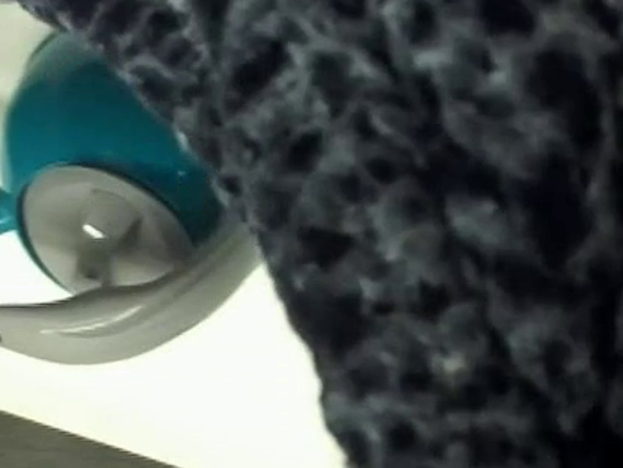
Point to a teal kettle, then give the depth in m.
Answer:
(97, 160), 0.417 m

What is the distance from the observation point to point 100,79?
434 millimetres

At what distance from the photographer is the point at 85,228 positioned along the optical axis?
42.6 cm

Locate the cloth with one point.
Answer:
(536,178)

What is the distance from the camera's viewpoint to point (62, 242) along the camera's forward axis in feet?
1.419

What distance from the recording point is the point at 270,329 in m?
0.551

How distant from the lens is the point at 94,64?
0.440 m
